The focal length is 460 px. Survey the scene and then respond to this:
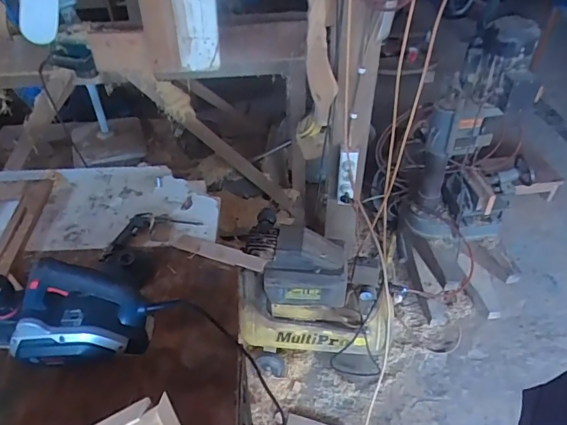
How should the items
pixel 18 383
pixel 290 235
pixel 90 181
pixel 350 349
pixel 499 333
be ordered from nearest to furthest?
1. pixel 18 383
2. pixel 90 181
3. pixel 290 235
4. pixel 350 349
5. pixel 499 333

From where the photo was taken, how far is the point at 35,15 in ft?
3.35

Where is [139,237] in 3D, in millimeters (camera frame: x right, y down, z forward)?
(-292, 51, 915)

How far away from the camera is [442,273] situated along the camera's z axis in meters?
1.72

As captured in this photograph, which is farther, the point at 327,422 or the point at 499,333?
the point at 499,333

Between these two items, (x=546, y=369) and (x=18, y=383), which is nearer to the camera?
(x=18, y=383)

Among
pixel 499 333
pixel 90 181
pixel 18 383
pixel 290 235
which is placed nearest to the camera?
pixel 18 383

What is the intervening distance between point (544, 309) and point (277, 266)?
1062 millimetres

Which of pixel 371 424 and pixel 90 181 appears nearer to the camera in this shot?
pixel 90 181

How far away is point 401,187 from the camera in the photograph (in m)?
1.80

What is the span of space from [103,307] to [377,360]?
3.680ft

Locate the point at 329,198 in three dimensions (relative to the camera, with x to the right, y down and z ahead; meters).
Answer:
(0.166, -0.050, 1.684)

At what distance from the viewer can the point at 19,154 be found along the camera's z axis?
65.74 inches

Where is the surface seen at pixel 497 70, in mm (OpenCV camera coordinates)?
(569, -378, 1241)

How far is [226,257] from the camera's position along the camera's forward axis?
87.1 cm

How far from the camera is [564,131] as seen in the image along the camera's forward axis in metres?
2.50

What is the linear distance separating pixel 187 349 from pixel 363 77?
3.235ft

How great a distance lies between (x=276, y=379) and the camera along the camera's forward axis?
1525 mm

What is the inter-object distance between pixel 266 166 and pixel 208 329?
1.33 meters

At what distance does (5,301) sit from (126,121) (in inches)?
75.52

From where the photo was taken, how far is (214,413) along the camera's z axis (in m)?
0.66

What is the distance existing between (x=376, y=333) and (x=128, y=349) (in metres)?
0.93

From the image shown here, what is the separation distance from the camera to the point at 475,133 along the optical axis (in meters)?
1.42
